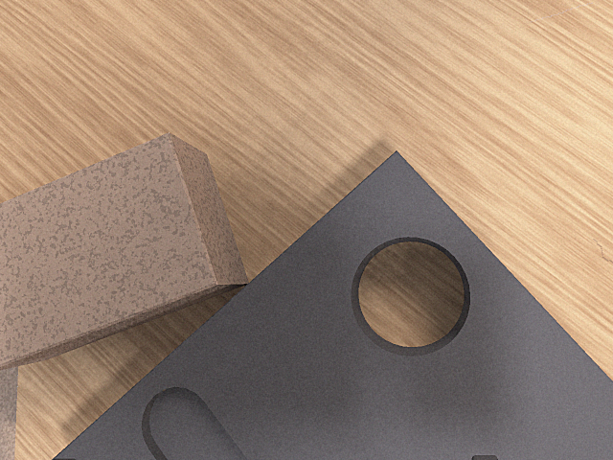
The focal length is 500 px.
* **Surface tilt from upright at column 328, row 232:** 90 deg
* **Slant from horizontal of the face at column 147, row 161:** 0 deg
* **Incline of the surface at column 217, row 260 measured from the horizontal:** 90 deg
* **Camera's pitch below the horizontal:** 76 deg
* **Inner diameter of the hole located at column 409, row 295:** 0.038 m
